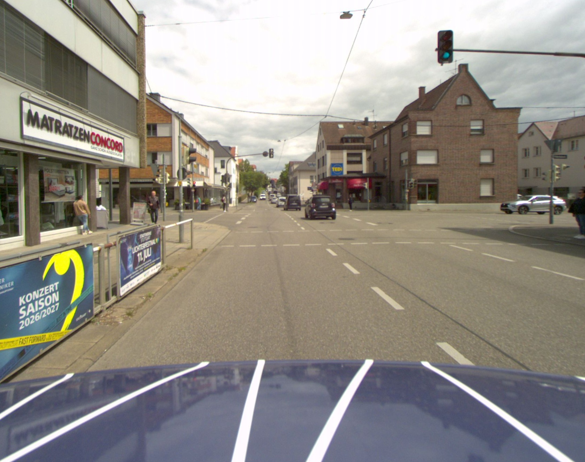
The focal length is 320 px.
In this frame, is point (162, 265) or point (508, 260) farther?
point (508, 260)

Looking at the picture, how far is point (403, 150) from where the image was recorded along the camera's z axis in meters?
34.3

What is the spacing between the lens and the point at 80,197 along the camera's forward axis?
13.0 meters

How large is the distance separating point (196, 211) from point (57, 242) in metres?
20.5

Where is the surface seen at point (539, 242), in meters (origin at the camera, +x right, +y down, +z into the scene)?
(8.57, 0.32, 12.17)

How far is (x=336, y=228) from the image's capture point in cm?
1615

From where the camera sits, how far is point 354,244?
36.4 feet

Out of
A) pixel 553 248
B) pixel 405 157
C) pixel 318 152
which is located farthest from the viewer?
pixel 318 152

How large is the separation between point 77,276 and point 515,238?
14.5 meters

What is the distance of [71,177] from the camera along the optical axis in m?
10.8

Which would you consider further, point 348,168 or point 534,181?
point 348,168

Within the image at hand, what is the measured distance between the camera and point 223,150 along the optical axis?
60.6m

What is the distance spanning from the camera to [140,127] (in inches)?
602

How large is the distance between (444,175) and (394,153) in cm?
628

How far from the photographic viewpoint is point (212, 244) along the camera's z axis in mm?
11042

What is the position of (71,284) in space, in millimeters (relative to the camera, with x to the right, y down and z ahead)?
(-2399, 573, 3301)

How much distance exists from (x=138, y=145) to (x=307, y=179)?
61929mm

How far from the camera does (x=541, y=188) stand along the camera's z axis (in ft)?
136

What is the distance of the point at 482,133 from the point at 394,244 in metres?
28.2

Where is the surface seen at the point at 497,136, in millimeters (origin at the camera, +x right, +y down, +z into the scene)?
(19978, -9398, 32831)

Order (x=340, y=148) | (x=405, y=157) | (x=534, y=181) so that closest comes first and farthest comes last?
(x=405, y=157) → (x=534, y=181) → (x=340, y=148)

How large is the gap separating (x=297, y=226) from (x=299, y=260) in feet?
29.0

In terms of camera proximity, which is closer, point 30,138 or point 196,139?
point 30,138
